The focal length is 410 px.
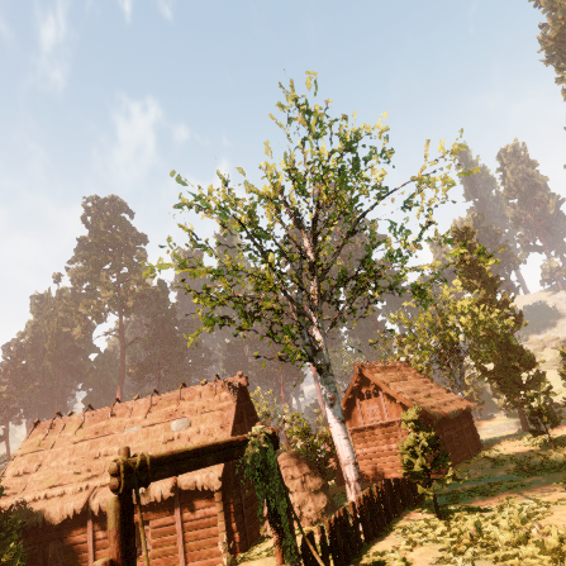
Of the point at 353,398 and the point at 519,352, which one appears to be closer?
the point at 353,398

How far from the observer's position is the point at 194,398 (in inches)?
879

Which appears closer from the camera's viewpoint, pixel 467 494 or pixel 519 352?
pixel 467 494

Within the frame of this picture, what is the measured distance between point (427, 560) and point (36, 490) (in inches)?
724

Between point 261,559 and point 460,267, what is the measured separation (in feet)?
137

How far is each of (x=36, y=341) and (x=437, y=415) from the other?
3134 inches

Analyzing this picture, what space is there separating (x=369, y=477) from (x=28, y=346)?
67114mm

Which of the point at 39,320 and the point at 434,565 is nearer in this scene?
the point at 434,565

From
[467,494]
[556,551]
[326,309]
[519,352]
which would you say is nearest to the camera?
[556,551]

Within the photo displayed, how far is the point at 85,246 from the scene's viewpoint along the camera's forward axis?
7883cm

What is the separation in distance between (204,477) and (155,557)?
3779mm

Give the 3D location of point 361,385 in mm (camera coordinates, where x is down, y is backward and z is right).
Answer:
(7649, -29623, 5908)

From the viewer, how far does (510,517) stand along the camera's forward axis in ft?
35.1

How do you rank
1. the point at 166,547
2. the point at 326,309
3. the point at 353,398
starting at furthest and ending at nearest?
the point at 326,309, the point at 353,398, the point at 166,547

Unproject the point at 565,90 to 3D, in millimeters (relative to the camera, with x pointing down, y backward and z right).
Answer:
(-32180, -64554, 47443)

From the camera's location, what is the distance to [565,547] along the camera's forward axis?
7085mm

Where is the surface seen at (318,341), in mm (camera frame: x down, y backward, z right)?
(2319, -15890, 1449)

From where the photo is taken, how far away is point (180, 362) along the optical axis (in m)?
77.4

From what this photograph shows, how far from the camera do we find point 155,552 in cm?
1730

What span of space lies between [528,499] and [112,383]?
78.5 meters

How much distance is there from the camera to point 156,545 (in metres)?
17.4

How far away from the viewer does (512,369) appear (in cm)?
3446

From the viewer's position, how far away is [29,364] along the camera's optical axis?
3105 inches
